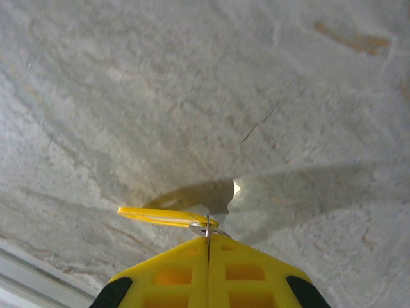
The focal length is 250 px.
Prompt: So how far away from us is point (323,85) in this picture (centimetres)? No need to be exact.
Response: It's roughly 8 centimetres from the lens.

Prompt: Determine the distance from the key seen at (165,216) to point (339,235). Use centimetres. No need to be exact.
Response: It's about 8 centimetres.

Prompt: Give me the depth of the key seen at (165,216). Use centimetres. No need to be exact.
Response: Maybe 11 centimetres.

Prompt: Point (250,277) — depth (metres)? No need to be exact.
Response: 0.07 metres, roughly.

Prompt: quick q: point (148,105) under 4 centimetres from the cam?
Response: No.

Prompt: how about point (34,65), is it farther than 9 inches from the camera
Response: No.

